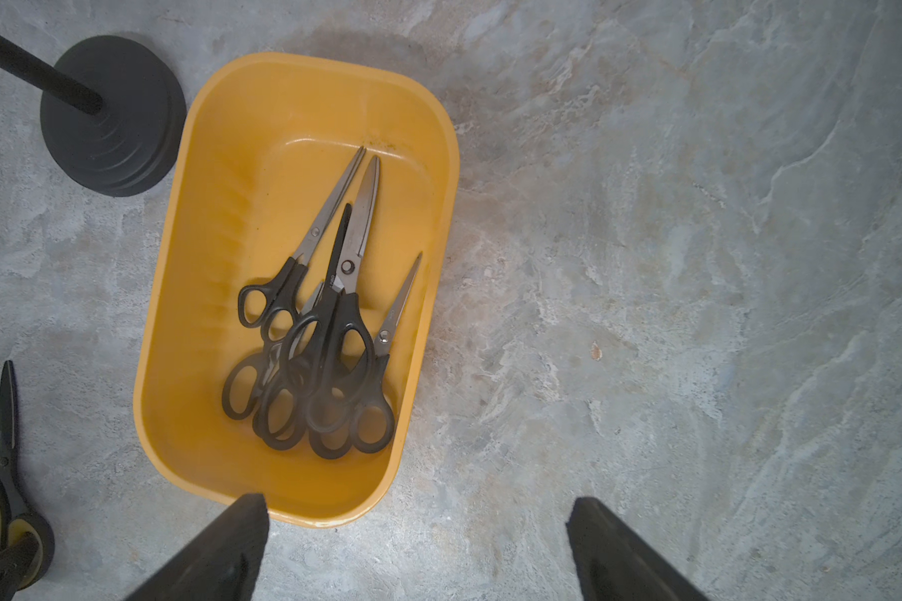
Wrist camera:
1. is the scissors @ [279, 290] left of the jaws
Yes.
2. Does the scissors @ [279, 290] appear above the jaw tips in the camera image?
Yes.
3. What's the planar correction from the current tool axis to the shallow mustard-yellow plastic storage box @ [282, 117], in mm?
97 mm to the left, 100 mm up.
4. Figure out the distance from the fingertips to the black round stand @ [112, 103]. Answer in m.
0.353 m.
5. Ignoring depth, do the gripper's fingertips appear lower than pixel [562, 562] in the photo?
No.
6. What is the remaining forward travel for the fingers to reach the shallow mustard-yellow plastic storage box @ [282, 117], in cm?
21.0 cm.
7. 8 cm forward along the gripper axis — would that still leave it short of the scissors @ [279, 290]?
Yes.
